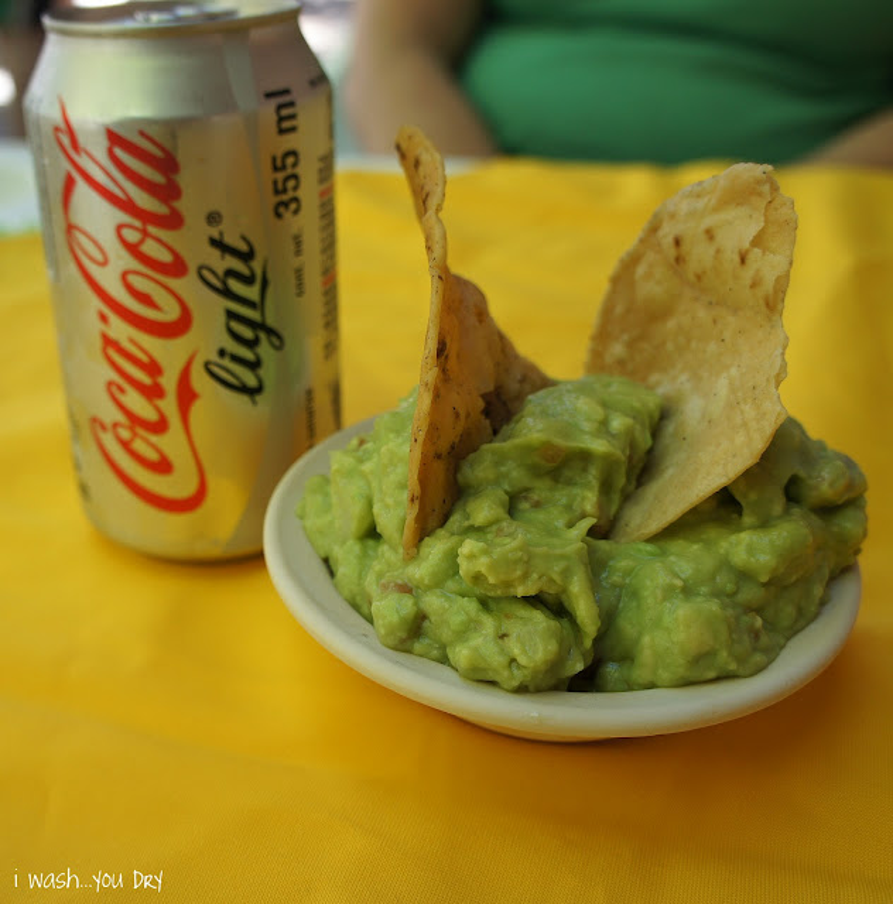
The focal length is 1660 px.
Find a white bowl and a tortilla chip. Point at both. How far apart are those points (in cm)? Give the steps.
White bowl: pixel (544, 705), depth ≈ 31.5 cm
Tortilla chip: pixel (452, 360), depth ≈ 34.3 cm
Gap in the image plane ≈ 6.9 cm
Depth gap = 34.3 − 31.5 = 2.8 cm
Straight-line distance = √(gap in the image plane² + depth gap²) = √(6.9² + 2.8²) = 7.4 cm
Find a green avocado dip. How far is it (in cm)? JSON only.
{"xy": [565, 562], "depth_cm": 32.4}
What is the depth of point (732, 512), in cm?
34.7
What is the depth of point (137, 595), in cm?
39.5
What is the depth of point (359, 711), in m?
0.355
